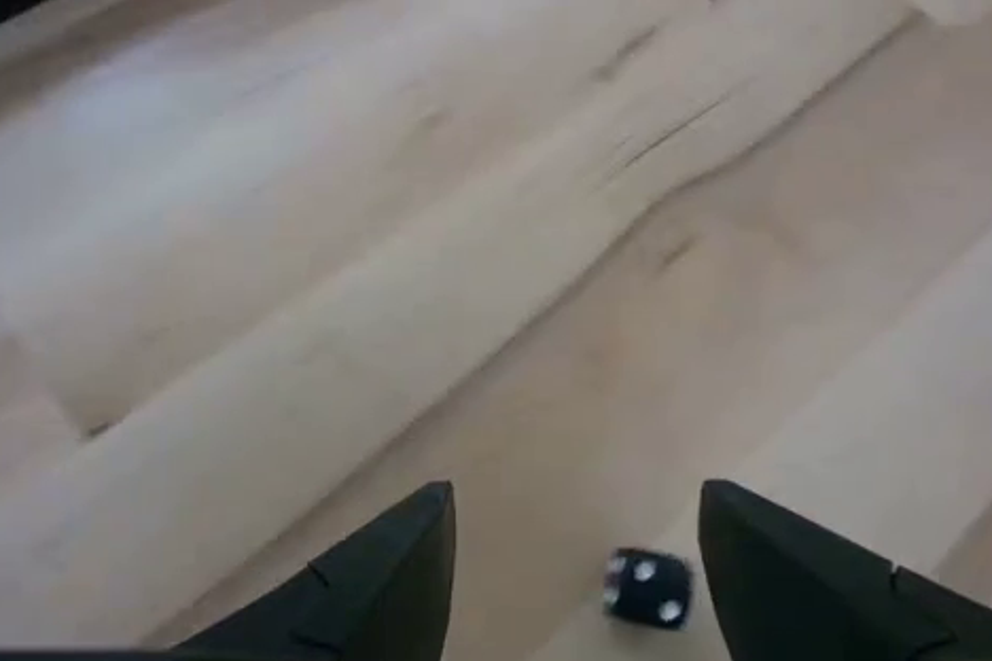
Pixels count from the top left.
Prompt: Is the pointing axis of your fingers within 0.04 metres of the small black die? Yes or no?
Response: yes

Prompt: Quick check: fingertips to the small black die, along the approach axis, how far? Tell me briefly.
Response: Roughly 0.011 metres.

